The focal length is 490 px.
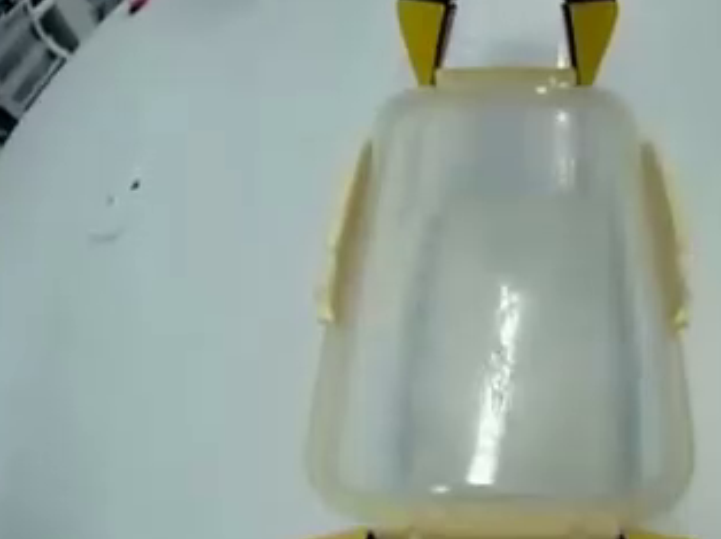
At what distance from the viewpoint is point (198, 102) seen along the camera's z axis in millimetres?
459

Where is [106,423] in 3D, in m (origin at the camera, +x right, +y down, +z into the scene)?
(-0.184, 0.098, 0.296)

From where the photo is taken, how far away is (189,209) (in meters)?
0.37

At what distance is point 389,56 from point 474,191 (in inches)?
9.59

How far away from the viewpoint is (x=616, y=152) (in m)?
0.18

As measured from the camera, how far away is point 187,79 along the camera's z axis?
50.3 cm

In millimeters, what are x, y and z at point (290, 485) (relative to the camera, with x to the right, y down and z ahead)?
(-40, 107, 230)

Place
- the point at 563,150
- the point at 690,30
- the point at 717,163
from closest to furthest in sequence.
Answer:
1. the point at 563,150
2. the point at 717,163
3. the point at 690,30

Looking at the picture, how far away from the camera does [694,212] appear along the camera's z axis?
22.6 cm

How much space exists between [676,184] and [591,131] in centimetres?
9.6

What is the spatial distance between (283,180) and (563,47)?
0.24m

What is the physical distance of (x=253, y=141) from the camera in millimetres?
383

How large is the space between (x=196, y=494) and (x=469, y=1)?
45.1 centimetres

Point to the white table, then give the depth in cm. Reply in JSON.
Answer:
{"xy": [92, 352], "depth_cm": 33.4}

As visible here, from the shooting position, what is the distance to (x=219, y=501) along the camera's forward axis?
23.9cm

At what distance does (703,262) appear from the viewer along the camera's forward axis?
0.21m

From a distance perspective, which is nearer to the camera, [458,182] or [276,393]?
[458,182]

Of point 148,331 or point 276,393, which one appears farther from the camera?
point 148,331

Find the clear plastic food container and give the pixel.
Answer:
[501,329]
